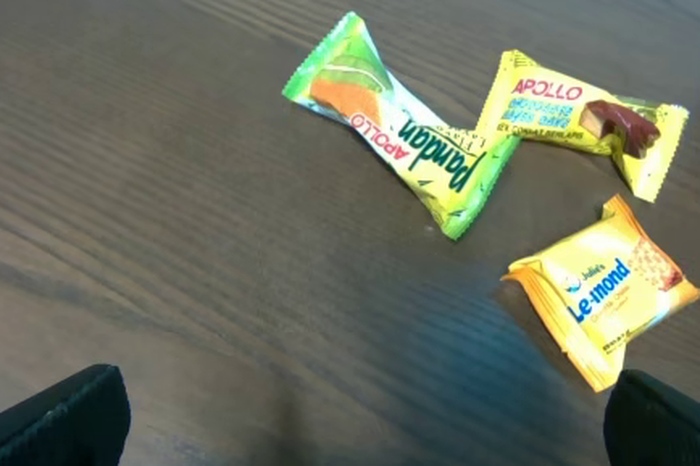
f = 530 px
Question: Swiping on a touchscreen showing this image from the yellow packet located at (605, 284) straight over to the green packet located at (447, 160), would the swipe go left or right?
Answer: left

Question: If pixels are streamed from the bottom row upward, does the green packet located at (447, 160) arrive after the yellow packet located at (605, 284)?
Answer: yes

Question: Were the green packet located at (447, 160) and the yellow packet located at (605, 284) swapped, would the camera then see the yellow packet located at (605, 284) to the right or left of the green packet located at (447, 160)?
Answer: left

